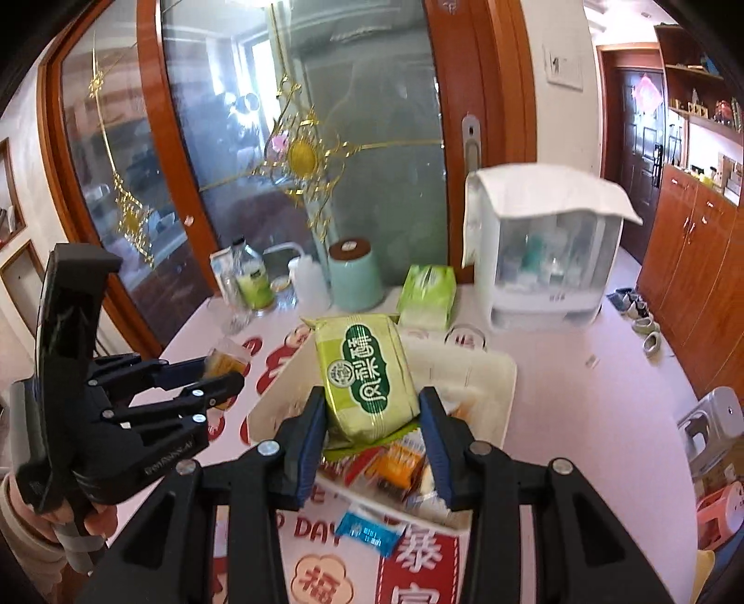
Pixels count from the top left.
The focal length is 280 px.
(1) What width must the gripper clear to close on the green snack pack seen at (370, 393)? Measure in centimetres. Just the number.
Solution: 3.4
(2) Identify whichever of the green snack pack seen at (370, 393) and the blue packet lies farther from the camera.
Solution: blue packet
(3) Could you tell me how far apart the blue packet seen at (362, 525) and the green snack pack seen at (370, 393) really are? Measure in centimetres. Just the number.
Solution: 28.0
